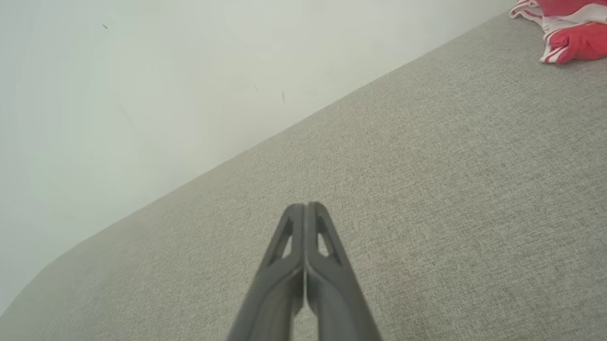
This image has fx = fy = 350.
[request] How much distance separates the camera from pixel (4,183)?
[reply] 0.743 meters.
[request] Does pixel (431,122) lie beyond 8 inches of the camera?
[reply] Yes.
